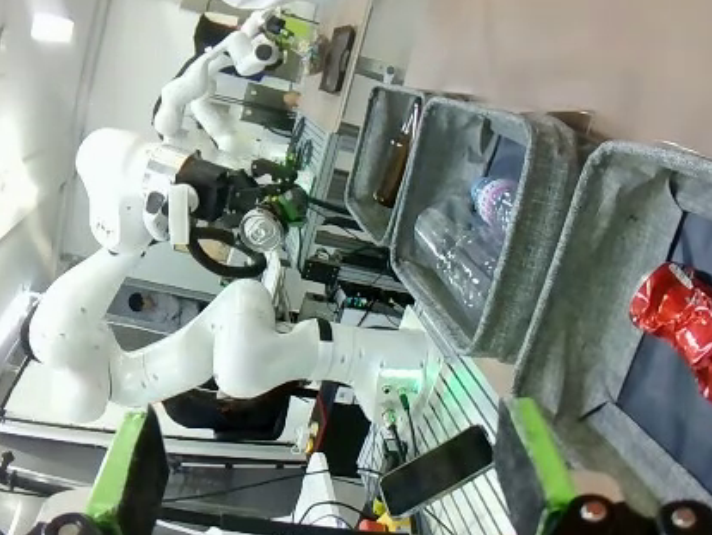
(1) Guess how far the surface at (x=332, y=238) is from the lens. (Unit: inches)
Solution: 108.3 in
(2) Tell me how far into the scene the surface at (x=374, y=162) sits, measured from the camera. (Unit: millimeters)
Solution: 1083 mm
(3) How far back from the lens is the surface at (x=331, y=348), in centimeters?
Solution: 118.0 cm
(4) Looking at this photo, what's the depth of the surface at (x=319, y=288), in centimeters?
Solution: 288.1 cm
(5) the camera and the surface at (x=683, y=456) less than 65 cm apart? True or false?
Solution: True
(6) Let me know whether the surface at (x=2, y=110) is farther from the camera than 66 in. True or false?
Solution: True
